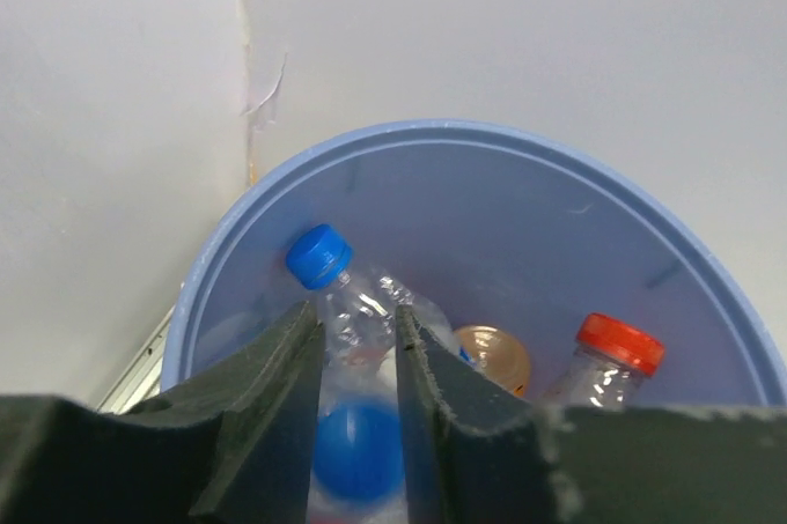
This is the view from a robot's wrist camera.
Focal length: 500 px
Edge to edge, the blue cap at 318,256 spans 29 millimetres.
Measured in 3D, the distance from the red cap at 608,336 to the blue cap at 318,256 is 150 millimetres.
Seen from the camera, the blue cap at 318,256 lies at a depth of 236 millimetres.
